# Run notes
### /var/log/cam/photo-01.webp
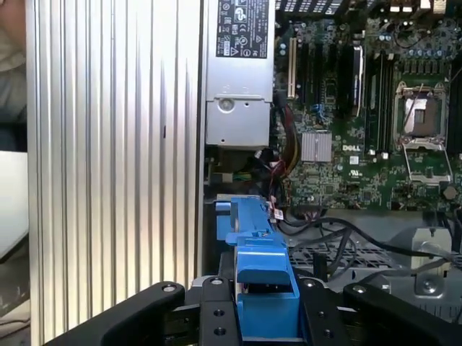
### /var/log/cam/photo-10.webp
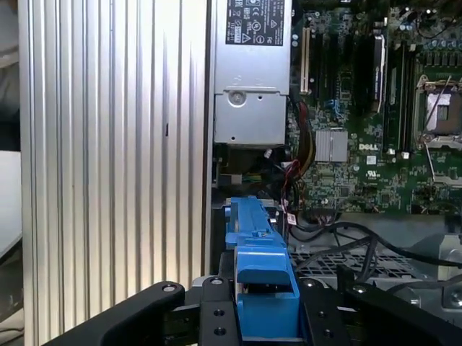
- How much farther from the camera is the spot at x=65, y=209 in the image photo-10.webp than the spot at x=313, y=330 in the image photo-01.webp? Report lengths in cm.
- 35.4 cm
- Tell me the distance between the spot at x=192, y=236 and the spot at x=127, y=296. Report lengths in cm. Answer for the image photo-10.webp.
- Approximately 13.9 cm
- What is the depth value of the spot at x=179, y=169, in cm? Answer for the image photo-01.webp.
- Approximately 45.4 cm
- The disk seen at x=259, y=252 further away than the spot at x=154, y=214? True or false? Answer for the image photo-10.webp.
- False
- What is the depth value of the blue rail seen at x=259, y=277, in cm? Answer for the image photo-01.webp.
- Approximately 9.9 cm
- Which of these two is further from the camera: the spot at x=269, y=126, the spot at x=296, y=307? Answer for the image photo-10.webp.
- The spot at x=269, y=126
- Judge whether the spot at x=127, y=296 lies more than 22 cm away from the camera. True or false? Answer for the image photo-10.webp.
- True
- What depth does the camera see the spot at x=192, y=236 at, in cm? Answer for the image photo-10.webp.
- Approximately 43.0 cm
